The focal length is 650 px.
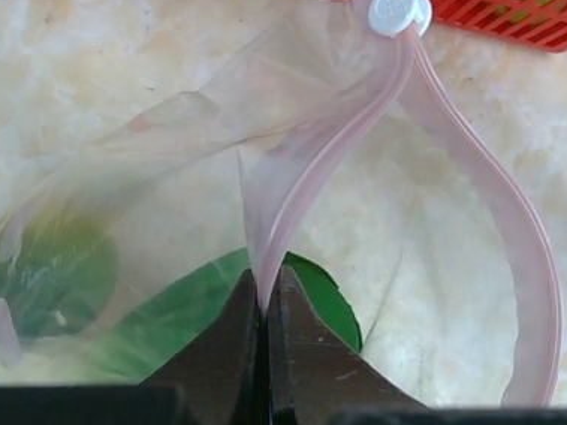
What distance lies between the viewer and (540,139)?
48.9 centimetres

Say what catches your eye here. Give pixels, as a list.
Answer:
- thin pink zipper strip (328, 153)

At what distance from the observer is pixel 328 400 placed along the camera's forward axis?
0.079 metres

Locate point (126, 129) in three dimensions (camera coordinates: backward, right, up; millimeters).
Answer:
(-427, -105, 55)

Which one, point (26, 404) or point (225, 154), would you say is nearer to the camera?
point (26, 404)

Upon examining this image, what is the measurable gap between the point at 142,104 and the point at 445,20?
8.90 inches

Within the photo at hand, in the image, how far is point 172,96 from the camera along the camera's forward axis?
43.8cm

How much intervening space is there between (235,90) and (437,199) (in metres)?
0.162

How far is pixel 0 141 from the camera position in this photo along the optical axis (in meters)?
0.410

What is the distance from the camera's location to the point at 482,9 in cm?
44.6

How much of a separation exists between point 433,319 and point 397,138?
0.425ft

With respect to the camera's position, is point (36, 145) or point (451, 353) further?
point (451, 353)

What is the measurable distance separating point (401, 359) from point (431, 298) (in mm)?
47

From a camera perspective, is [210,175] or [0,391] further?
[210,175]

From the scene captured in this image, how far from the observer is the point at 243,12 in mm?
461

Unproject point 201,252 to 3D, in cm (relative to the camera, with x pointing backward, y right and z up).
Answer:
(-43.2, -5.5, -2.6)

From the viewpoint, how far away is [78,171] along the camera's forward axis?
0.415 metres

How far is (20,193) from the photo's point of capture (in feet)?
1.333
